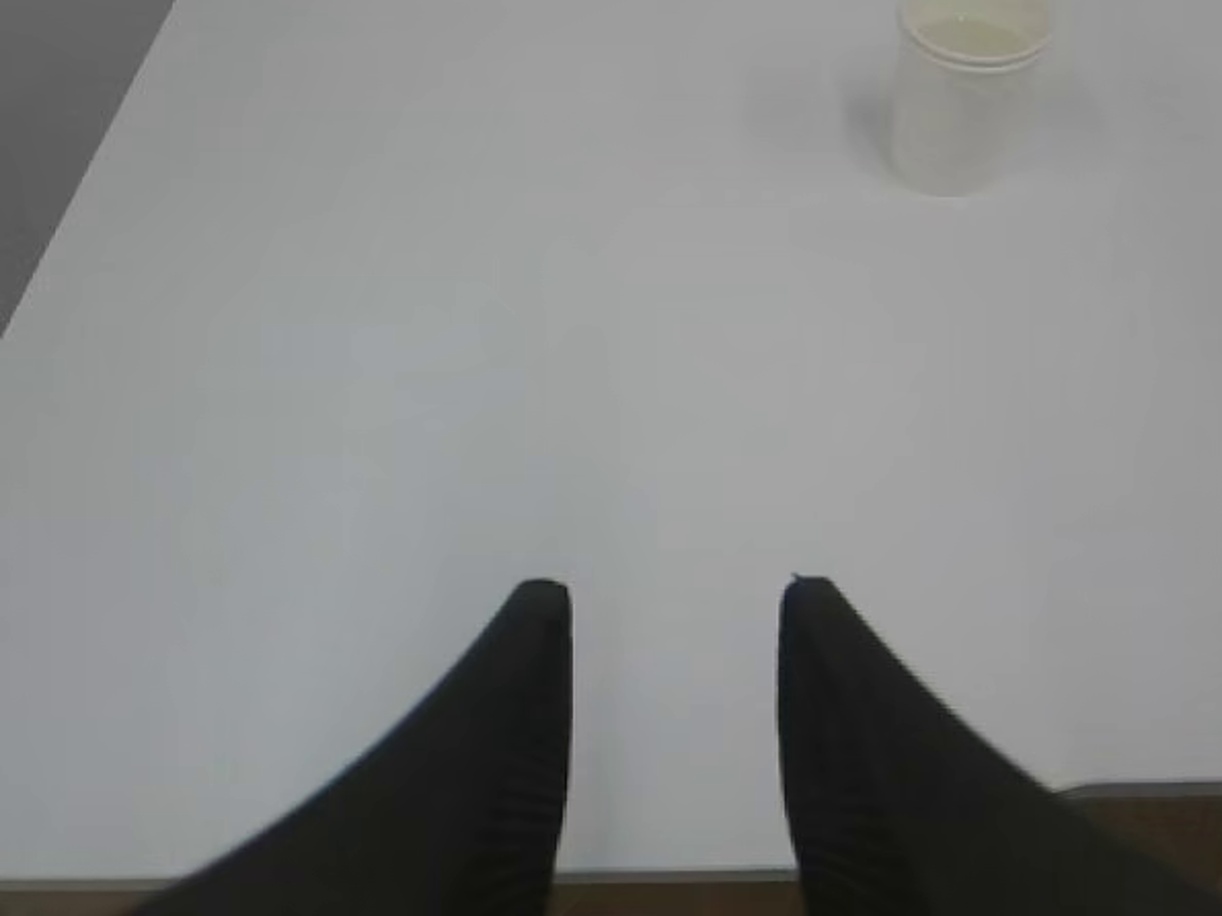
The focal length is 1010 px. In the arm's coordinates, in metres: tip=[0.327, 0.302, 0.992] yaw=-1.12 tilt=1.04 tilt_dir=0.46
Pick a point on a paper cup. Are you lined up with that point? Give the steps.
Paper cup: at (970, 81)
Spot straight below the gripper: below the image
Gap right in the image ≈ 0.131 m
Gap up in the image ≈ 0.334 m
Image right, in the arm's axes = (cos(yaw), sin(yaw)) = (cos(-1.12), sin(-1.12)) = (0.436, -0.900)
Image up, in the arm's axes = (-sin(yaw), cos(yaw)) = (0.900, 0.436)
Move = gap right * image right + gap up * image up = 0.131 * (0.436, -0.900) + 0.334 * (0.900, 0.436) = (0.358, 0.028) m
Target = tip + move = (0.327, 0.302) + (0.358, 0.028) = (0.685, 0.330) m
Length of the move = sqrt(0.358^2 + 0.028^2) = 0.359 m
Lined up (within 0.02 m)? 0.359 >= 0.02, so no
